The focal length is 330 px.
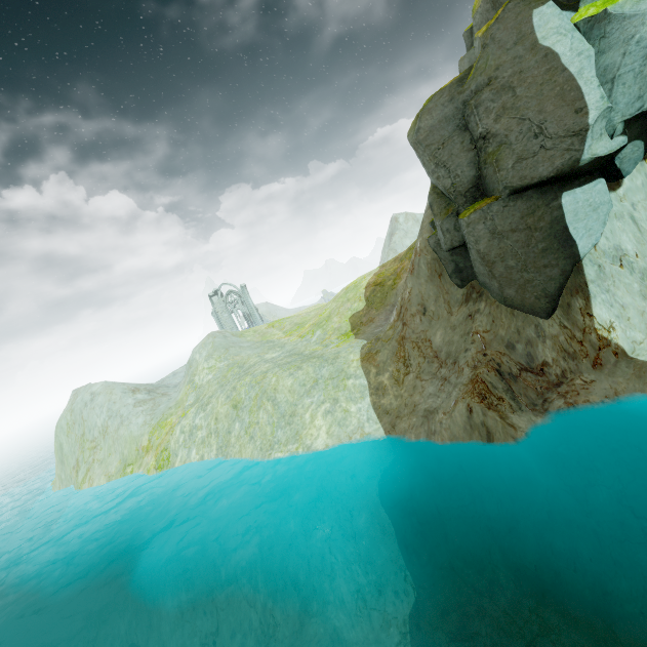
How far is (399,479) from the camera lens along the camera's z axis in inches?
586

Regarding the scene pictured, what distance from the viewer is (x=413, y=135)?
14.3 metres

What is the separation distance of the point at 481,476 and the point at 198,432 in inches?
799

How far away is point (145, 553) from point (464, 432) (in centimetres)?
2084

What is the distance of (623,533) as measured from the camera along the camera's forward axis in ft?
32.6

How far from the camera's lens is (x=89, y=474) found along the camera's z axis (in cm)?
3104

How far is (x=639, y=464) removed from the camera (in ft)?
34.2

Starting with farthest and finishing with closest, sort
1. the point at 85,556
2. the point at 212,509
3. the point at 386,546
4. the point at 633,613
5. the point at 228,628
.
1. the point at 85,556
2. the point at 212,509
3. the point at 228,628
4. the point at 386,546
5. the point at 633,613

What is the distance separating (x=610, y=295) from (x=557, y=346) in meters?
2.57

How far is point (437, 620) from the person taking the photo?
38.4 ft

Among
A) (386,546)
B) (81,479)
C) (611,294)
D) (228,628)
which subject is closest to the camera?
(611,294)

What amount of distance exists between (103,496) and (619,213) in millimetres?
38773

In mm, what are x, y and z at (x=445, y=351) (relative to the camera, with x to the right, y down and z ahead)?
(5987, 1368, 16154)

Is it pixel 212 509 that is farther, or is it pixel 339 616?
pixel 212 509

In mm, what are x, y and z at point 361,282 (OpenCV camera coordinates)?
(3658, -3960, 31825)

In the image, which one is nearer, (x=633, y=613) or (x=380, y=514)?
(x=633, y=613)

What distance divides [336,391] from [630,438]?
12.8 m

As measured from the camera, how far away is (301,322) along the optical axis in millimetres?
36519

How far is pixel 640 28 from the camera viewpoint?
32.7ft

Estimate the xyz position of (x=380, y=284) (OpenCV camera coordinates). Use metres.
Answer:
(5.03, -3.41, 28.88)

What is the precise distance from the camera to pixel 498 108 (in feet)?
40.1

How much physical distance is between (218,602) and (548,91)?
2667 centimetres

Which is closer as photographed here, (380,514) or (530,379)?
(530,379)
